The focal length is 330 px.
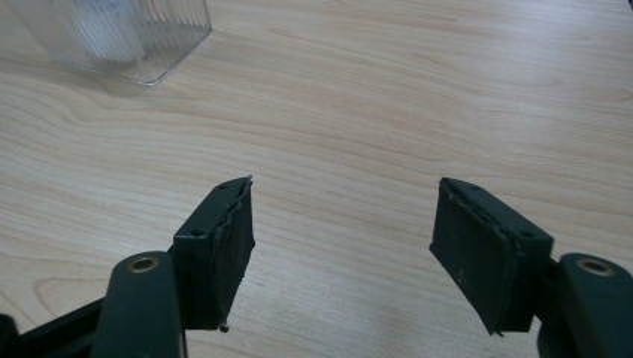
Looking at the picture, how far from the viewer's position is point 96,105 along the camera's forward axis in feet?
0.697

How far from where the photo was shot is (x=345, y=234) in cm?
15.4

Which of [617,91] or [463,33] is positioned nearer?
[617,91]

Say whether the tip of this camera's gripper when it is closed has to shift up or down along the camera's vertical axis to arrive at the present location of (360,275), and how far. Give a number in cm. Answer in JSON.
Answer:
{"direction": "down", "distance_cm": 3.6}

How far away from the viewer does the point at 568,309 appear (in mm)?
58

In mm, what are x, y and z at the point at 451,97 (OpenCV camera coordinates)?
(87, -52, 208)

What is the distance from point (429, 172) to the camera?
0.174 metres

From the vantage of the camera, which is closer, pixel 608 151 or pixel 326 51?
pixel 608 151

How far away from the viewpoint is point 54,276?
14.5 cm

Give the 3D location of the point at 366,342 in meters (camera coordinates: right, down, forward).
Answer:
(0.020, 0.064, 0.127)

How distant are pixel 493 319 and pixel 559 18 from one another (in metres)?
0.292

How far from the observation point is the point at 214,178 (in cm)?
17.5

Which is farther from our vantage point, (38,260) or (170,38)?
(170,38)

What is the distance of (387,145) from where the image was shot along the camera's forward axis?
0.610 feet

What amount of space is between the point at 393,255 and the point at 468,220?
0.224 ft

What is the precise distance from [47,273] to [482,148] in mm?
227

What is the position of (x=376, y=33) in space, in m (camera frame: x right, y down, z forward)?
(0.048, -0.114, 0.254)

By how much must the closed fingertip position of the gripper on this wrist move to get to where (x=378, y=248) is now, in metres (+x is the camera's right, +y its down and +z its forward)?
(0.020, 0.026, 0.037)

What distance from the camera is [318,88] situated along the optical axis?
0.216 m

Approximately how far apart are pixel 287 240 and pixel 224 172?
5.5 centimetres

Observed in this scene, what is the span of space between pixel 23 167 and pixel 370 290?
20.2 cm

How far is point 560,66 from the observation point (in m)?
0.224

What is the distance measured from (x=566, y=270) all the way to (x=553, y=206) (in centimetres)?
11.8

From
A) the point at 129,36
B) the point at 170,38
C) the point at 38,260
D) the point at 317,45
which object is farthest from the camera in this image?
the point at 317,45

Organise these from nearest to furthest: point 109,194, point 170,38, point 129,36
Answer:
point 109,194, point 129,36, point 170,38

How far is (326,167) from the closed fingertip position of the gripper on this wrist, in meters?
0.066

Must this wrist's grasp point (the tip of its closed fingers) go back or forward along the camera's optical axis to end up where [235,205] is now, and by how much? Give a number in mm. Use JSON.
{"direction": "back", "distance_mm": 27}
